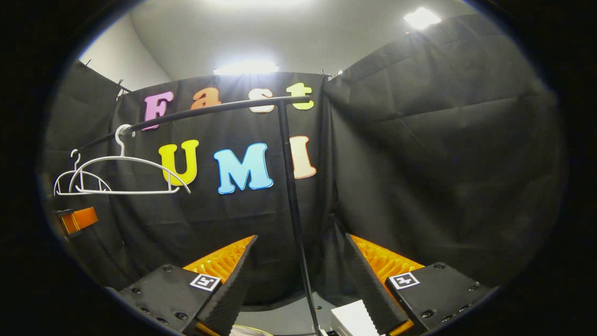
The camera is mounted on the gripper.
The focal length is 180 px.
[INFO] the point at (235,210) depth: 0.885 m.
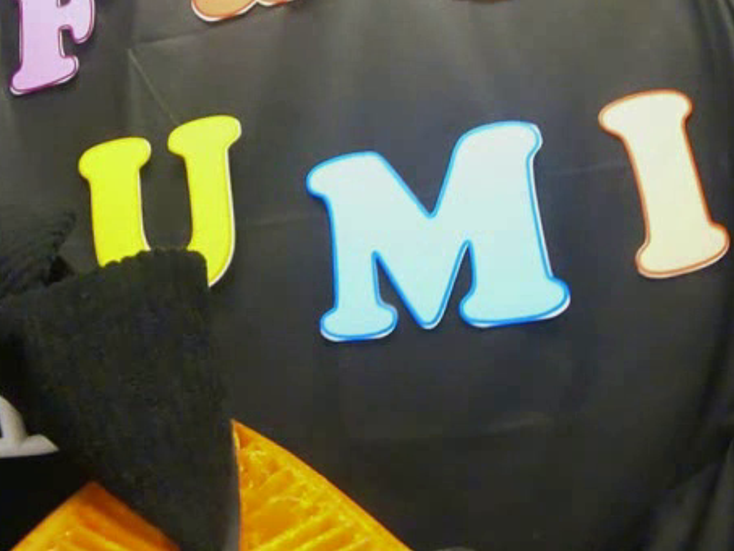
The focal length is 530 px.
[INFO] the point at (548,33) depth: 0.687 m.
